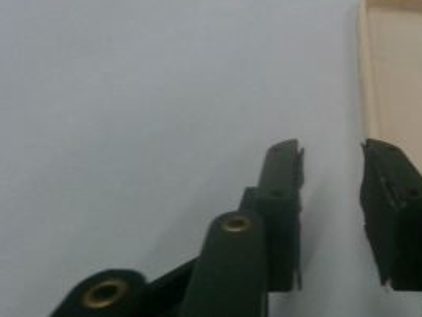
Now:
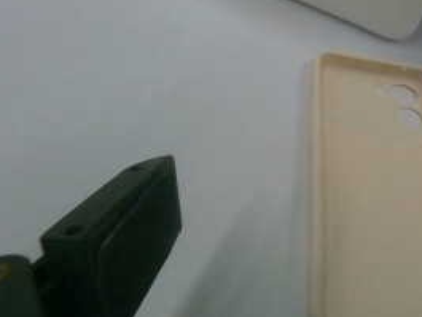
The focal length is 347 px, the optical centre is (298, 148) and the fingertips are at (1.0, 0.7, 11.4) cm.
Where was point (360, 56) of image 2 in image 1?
out of view
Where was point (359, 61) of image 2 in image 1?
[406, 0]
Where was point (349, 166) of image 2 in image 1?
[403, 102]
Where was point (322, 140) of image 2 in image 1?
[373, 78]
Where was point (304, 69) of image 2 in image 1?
[349, 13]
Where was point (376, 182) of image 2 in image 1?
out of view
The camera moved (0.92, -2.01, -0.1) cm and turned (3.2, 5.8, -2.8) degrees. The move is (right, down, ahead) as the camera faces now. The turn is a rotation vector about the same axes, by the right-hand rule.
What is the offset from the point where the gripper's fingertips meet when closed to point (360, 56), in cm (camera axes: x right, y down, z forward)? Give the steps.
Same point in image 1: out of view, so can't triangulate
Depth by eye ≈ 22.5 cm
Right of the camera = (x − centre x) × depth / focal length = (360 − 298) × 22.5 / 347 = 4.0 cm
Down from the camera = (y − centre y) × depth / focal length = (56 − 148) × 22.5 / 347 = -6.0 cm
Offset = (right, down, depth) − fingertips = (4.0, -6.0, 22.5) − (1.0, 0.7, 11.4) = (3.0, -6.7, 11.1) cm
If I closed now, would that point be between the fingertips? no
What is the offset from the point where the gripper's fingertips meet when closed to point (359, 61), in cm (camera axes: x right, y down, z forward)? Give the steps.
Same point in image 1: (406, 0)
Lens distortion: small
Without the rotation = (406, 0) rotated by (-3.2, -5.8, 2.8) degrees = (373, 30)
Disparity in y = 30 − 61 = -31 px
Pixels from centre = 30 − 148 = -118 px
Depth = (focal length × move down − pixels from centre × move ahead) / disparity = (347 × (-2.01) − (-118) × (-0.1)) / (-31) = (-697.47 − 11.8) / (-31) = -709.27 / (-31) = 22.9 cm
Right of the camera = (x − centre x) × depth / focal length = (359 − 298) × 22.9 / 347 = 4.0 cm
Down from the camera = (y − centre y) × depth / focal length = (61 − 148) × 22.9 / 347 = -5.7 cm
Offset = (right, down, depth) − fingertips = (4.0, -5.7, 22.9) − (1.0, 0.7, 11.4) = (3.0, -6.4, 11.5) cm
If I closed now, would that point be between the fingertips? no
